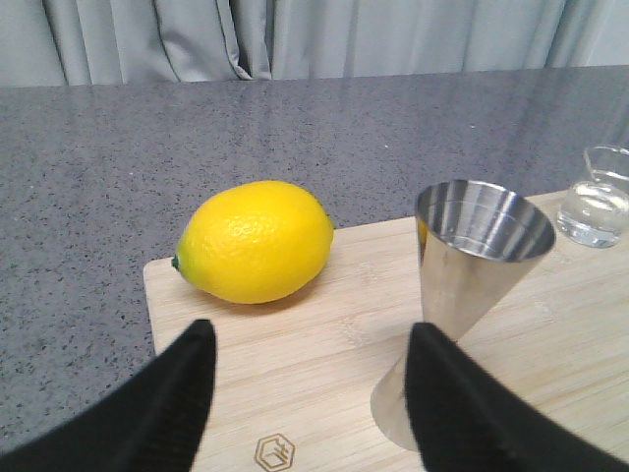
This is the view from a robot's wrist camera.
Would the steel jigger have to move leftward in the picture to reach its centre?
Yes
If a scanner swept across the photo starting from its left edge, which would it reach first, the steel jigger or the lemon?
The lemon
